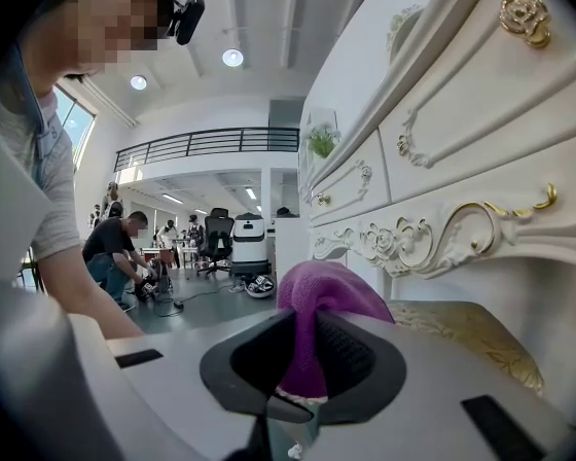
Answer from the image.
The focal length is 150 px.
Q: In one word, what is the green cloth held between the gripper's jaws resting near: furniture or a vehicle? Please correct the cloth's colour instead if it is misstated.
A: Purple
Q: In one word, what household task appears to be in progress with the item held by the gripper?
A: Cleaning
Q: Is it more than 0.037 meters from the camera to the spot at x=445, y=212? Answer yes or no.
A: Yes.
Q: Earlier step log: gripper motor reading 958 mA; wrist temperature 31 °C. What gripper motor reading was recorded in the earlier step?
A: 958 mA
Q: Is the railing at x=206, y=142 nearer to the camera than the office chair at x=218, y=233, or the other way round?
A: The office chair.
Q: What's the distance between the office chair at x=218, y=233 and the railing at x=206, y=142? Give it in m. Round it.
A: 2.7 meters.
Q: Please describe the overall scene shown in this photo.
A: A gripper holds a purple cloth beside ornate white furniture with carved details and gold-coloured handles. Behind it is a bright, high-ceilinged room with an upper level bordered by a dark railing. A person stands close by on the left, while another is crouching farther back near an office chair.
Q: Give the depth of the spot at x=244, y=173 relative to the camera. Give it in m. Round it.
A: 3.8 meters.
